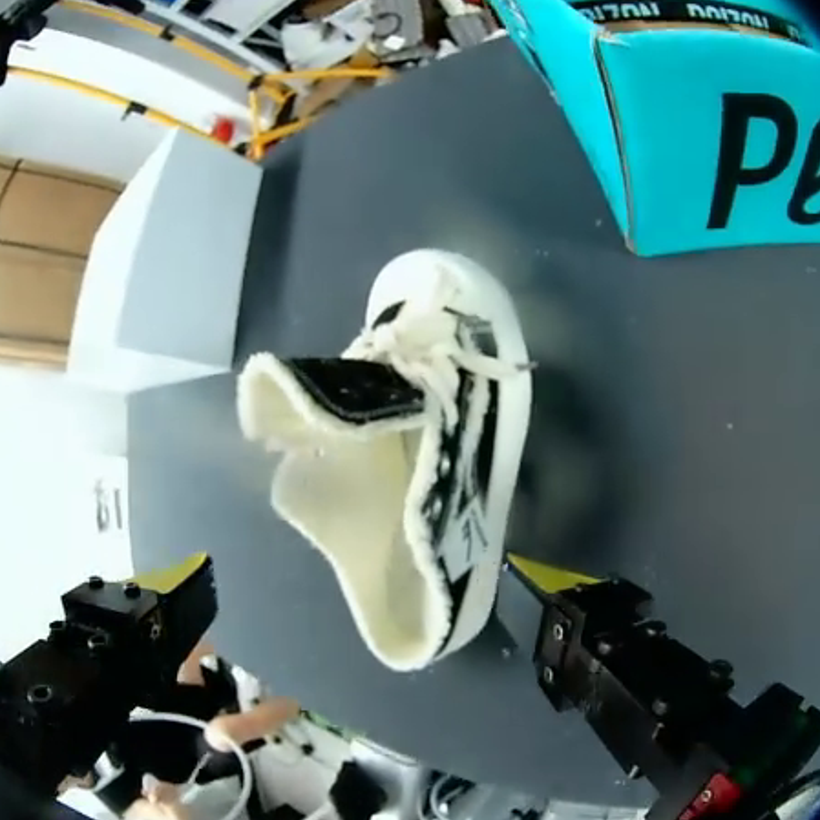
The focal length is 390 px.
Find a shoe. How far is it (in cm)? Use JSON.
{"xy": [393, 415], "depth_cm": 14.8}
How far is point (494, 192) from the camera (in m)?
0.232
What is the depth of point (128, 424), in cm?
65.7
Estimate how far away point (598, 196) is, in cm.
18.3
